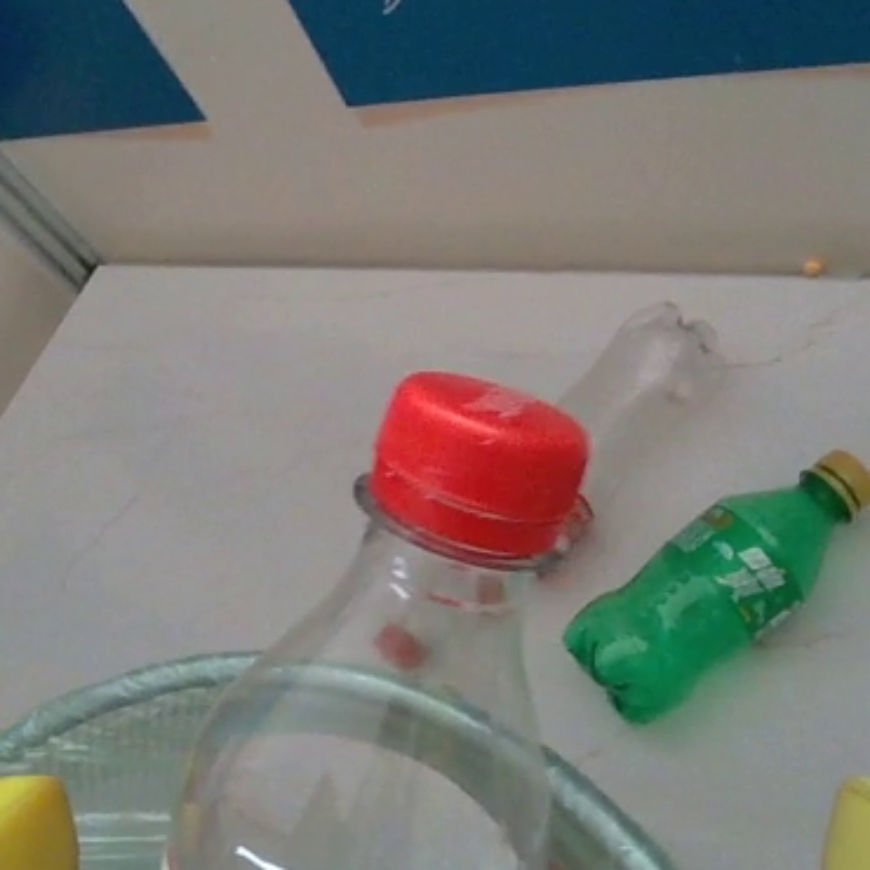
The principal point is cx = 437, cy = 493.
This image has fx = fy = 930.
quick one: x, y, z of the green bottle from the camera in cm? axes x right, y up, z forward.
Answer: (13.5, -3.2, 40.9)
